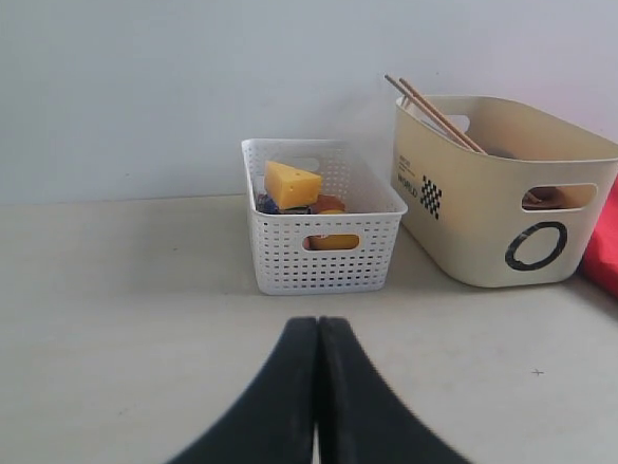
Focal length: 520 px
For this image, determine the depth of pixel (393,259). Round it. ~56 centimetres
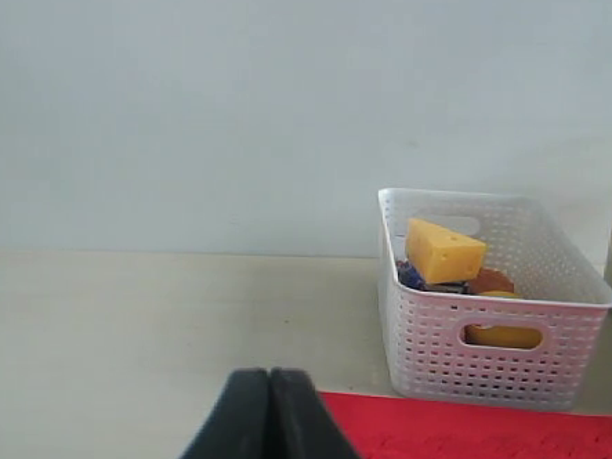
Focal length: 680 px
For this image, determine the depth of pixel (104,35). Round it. ~59 centimetres
